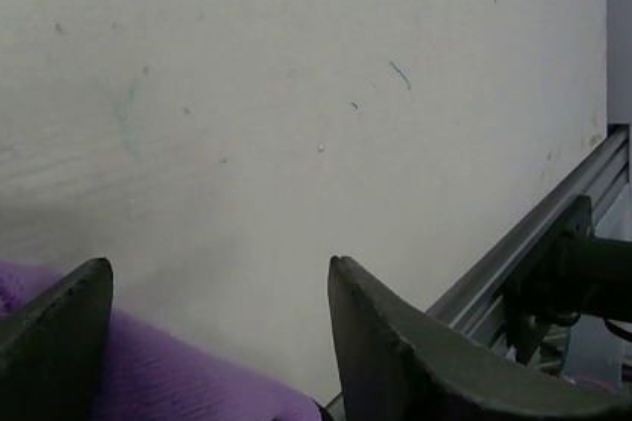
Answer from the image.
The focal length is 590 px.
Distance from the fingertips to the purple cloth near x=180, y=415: 1.5 in.
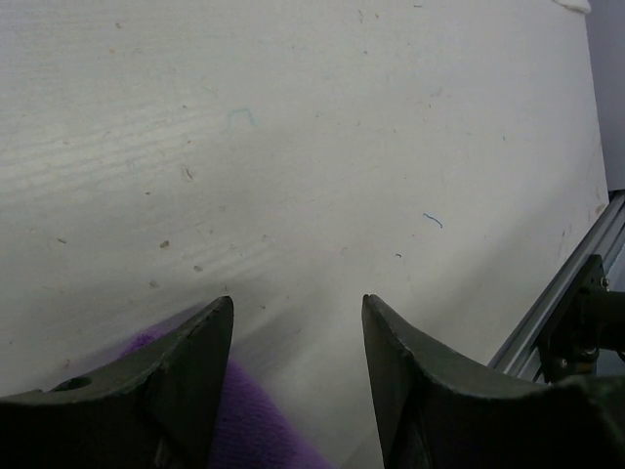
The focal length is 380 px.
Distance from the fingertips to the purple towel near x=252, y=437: 2.2 in.
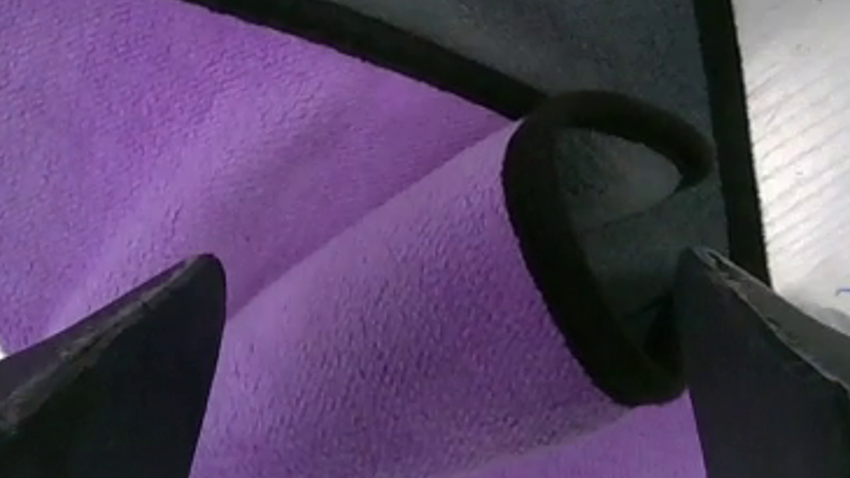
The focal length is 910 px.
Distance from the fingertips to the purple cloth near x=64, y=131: 4.3 in.
